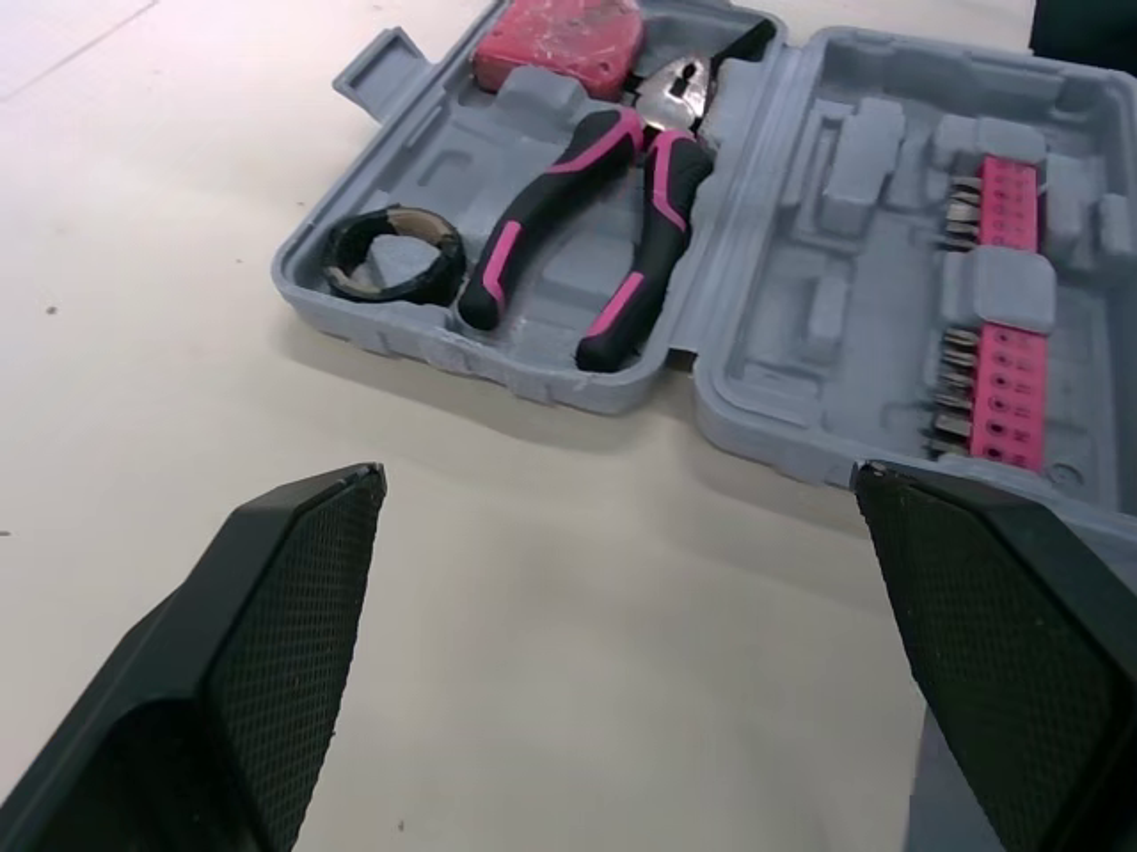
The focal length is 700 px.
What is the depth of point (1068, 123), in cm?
24.8
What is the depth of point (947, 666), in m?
0.077
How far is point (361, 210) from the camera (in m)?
0.228
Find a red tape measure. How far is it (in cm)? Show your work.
Pixel: (560, 43)
Edge pixels: (475, 50), (638, 50)
Span in pixels = 638 - 475 = 163 px
Real span: about 6.5 cm
Distance = focal length * real span / span in pixels = 700 * 6.5 / 163 = 27.9 cm
